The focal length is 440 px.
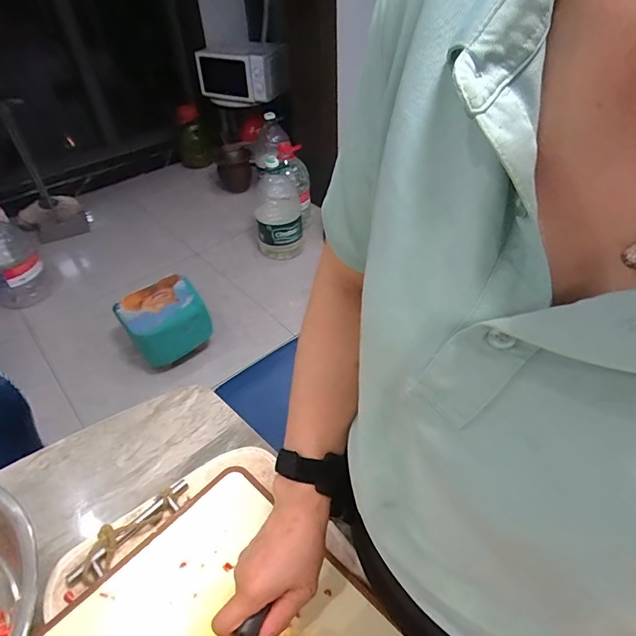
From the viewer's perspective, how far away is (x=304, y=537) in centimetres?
37.4

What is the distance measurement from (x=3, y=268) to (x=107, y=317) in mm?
378

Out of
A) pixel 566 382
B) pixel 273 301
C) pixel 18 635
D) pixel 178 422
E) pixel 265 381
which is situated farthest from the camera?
pixel 273 301

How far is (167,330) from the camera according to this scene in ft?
4.625

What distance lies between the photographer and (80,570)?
47.2 centimetres

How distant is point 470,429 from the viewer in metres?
0.194

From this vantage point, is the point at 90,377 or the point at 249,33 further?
the point at 249,33

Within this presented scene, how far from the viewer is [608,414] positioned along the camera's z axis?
0.535 ft

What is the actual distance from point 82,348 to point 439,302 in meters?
1.675

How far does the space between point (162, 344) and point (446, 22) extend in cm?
137.7

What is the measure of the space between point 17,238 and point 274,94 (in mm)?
1412

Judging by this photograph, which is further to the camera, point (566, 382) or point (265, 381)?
point (265, 381)

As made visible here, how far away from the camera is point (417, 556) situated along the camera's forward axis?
28.5 centimetres

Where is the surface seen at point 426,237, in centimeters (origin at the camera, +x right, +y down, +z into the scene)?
(5.1, -3.8, 20.9)

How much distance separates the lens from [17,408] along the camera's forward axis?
85.6cm

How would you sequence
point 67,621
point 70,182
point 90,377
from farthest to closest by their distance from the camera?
point 70,182
point 90,377
point 67,621

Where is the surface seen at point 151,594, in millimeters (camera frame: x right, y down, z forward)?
(-170, 282, 450)

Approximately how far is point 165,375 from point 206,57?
1.540m

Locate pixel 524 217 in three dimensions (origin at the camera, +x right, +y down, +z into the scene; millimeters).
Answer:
(84, -41, 180)

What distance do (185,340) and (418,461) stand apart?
135.5 centimetres

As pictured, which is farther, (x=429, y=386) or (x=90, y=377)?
(x=90, y=377)

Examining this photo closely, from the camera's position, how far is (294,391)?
0.406 metres

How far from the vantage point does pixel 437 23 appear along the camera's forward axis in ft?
0.690
